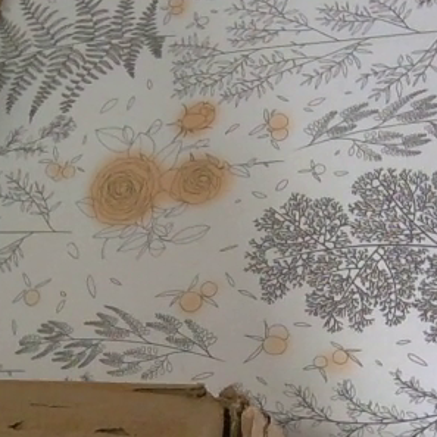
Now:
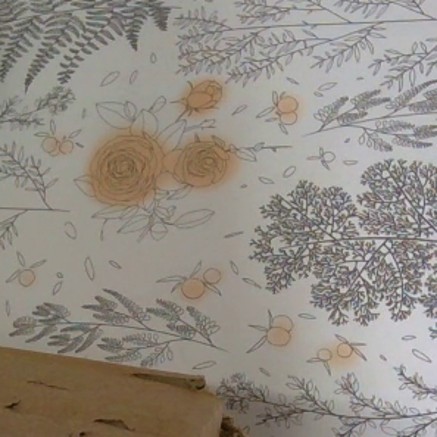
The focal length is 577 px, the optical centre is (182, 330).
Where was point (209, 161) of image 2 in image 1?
[204, 178]
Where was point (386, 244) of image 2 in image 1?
[378, 251]
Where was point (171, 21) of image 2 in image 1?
[165, 49]
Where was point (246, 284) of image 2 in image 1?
[242, 296]
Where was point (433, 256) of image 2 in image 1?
[425, 261]
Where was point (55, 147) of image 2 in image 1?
[57, 173]
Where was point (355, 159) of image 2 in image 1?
[345, 170]
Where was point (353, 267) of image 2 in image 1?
[347, 274]
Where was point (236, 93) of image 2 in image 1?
[228, 113]
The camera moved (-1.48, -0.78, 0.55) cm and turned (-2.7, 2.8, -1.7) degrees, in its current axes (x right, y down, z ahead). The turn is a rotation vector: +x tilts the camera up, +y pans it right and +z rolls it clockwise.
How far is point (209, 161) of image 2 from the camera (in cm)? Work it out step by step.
Same point in image 1: (204, 178)
Lens distortion: small
Without the rotation = (204, 178) rotated by (2.7, -2.8, 1.7) degrees = (181, 149)
Parallax in x = 181 − 209 = -28 px
Pixels from centre = 181 − 182 = -1 px
Depth = (focal length × move right − pixels from centre × move ahead) ÷ parallax = (577 × (-1.48) − (-1) × 0.55) ÷ (-28) = (-853.96 − (-0.55)) ÷ (-28) = -853.41 ÷ (-28) = 30.5 cm
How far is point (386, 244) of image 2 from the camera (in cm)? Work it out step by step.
Same point in image 1: (378, 251)
Lens distortion: small
Without the rotation = (378, 251) rotated by (2.7, -2.8, 1.7) degrees = (351, 230)
Parallax in x = 351 − 386 = -35 px
Pixels from centre = 351 − 182 = 169 px
Depth = (focal length × move right − pixels from centre × move ahead) ÷ parallax = (577 × (-1.48) − 169 × 0.55) ÷ (-35) = (-853.96 − 92.95) ÷ (-35) = -946.91 ÷ (-35) = 27.1 cm
